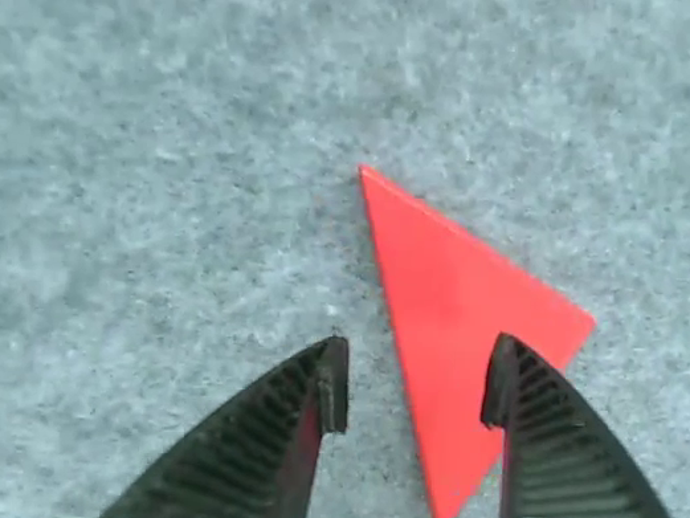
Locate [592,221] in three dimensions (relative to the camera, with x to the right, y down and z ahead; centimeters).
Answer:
(6.0, -0.9, 14.1)

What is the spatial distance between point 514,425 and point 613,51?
8.9cm

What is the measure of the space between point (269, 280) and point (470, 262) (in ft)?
0.157

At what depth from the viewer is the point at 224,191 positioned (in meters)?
0.138

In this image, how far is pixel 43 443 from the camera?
153 millimetres

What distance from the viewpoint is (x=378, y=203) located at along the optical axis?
13.5 centimetres

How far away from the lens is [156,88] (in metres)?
0.132

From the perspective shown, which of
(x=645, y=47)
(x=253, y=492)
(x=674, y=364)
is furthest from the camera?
(x=674, y=364)

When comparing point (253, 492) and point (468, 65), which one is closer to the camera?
point (253, 492)

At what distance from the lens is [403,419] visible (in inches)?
6.03

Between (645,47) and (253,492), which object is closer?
(253,492)

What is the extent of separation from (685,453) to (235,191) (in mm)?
137

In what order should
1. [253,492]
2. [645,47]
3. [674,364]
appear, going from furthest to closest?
[674,364]
[645,47]
[253,492]

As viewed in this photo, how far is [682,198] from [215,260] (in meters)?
0.113

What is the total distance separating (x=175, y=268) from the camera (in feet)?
0.467

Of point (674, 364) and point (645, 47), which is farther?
point (674, 364)

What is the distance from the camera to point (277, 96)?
0.133 meters

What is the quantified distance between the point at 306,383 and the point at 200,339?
0.151 feet

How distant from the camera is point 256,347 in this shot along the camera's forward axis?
5.82 inches

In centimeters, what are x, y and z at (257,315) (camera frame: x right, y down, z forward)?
(-2.1, 1.4, 14.6)

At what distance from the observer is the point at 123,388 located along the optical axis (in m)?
0.150

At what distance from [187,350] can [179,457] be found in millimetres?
58

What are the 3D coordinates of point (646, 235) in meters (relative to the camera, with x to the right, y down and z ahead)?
(0.074, -0.006, 0.142)
